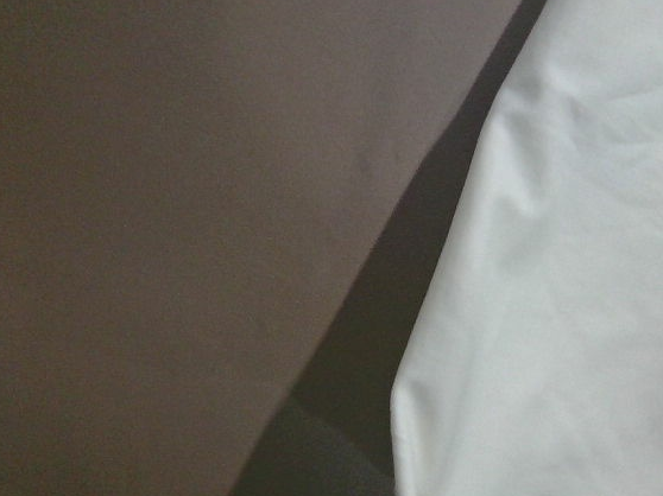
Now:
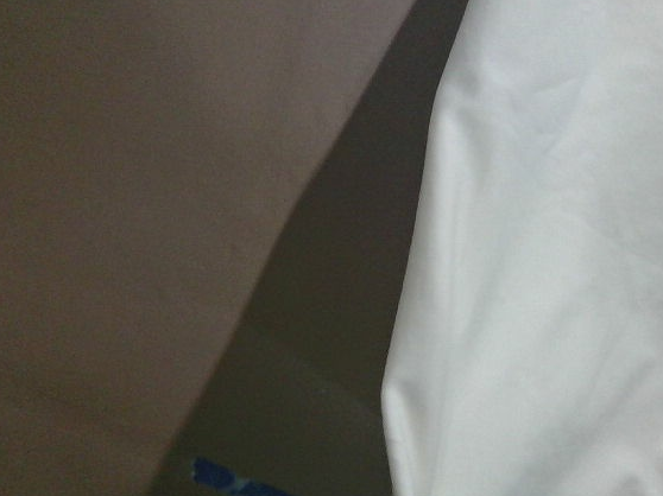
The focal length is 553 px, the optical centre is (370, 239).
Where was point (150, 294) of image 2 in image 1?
[149, 405]
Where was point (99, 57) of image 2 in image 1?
[102, 124]
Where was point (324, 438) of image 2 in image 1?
out of view
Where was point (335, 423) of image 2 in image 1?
out of view
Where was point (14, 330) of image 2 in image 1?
out of view
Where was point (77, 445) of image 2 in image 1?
out of view
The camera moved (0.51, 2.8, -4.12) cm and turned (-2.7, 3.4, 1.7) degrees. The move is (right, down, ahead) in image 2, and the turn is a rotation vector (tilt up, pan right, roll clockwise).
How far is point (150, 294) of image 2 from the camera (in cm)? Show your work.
Same point in image 1: (149, 405)
Lens distortion: small
Corrected for the turn = (149, 405) rotated by (2.7, -3.4, -1.7) degrees = (118, 388)
Parallax in y = 388 - 294 = 94 px
Pixels from centre = 388 - 239 = 149 px
Depth = (focal length * move down - pixels from centre * move ahead) / parallax = (553 * 2.8 - 149 * (-4.12)) / 94 = (1548.4 - (-613.88)) / 94 = 2162.28 / 94 = 23.0 cm
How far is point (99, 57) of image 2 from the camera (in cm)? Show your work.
Same point in image 1: (102, 124)
Lens distortion: small
Corrected for the turn = (102, 124) rotated by (2.7, -3.4, -1.7) degrees = (53, 101)
Parallax in x = 53 - 99 = -46 px
Pixels from centre = 53 - 370 = -317 px
Depth = (focal length * move right - pixels from centre * move ahead) / parallax = (553 * 0.51 - (-317) * (-4.12)) / (-46) = (282.03 - 1306.04) / (-46) = -1024.01 / (-46) = 22.3 cm
